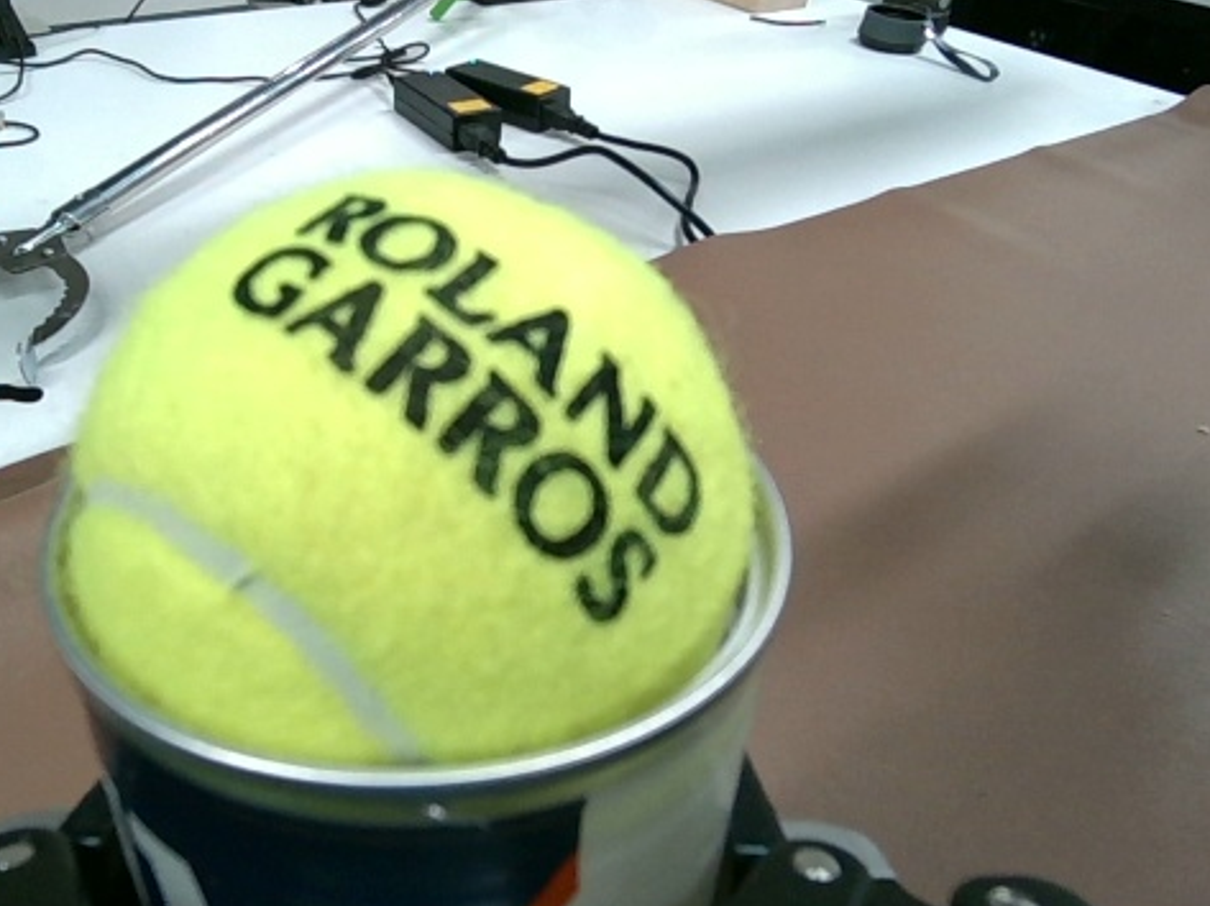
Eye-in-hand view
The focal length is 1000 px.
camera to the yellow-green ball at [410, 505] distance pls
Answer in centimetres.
It's 7.8 cm away.
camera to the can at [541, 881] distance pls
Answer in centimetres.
It's 8.9 cm away.
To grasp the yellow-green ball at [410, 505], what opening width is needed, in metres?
It measures about 0.062 m.
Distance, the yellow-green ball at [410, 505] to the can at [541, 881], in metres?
Roughly 0.038 m.
